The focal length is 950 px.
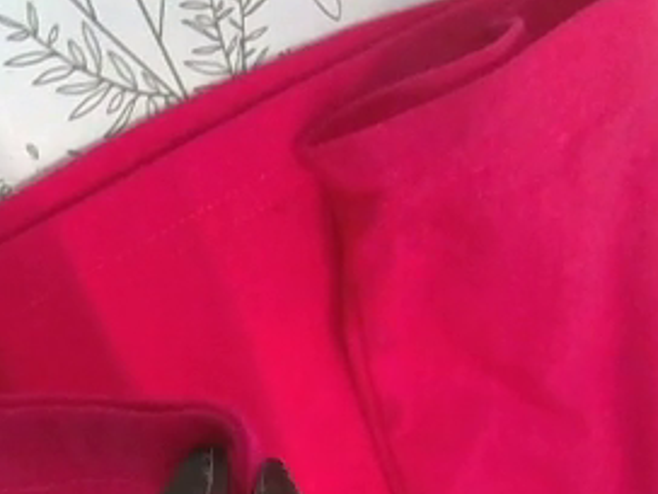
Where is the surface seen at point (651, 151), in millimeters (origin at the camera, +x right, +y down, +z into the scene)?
(79, -23, 246)

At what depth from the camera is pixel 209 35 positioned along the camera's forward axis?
0.650ft

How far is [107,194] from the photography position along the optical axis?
0.624 ft

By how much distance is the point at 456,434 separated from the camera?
24.8 centimetres

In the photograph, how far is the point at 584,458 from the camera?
0.893 ft

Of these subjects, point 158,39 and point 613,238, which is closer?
point 158,39

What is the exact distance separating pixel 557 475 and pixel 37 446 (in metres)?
0.155

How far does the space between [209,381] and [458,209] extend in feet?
0.220

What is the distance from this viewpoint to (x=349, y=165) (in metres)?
0.204

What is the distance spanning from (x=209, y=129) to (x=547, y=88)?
0.074 m

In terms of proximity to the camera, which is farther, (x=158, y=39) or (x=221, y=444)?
(x=158, y=39)

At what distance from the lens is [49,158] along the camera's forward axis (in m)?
0.188

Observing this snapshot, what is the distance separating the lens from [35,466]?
0.595ft

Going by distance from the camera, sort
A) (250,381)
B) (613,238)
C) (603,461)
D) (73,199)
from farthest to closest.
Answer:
1. (603,461)
2. (613,238)
3. (250,381)
4. (73,199)

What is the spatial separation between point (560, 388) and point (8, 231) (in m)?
0.150

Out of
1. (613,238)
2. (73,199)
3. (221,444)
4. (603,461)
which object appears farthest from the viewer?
(603,461)

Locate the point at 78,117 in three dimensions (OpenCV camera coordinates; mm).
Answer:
(-50, -25, 189)

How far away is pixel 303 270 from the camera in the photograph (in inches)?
8.55

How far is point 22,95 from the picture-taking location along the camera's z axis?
0.183 m

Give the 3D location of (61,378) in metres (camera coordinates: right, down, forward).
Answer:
(-0.056, 0.028, 0.195)

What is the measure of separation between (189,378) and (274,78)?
2.65 inches

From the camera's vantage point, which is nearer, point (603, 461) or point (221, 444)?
point (221, 444)

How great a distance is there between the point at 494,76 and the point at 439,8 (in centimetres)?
2.3
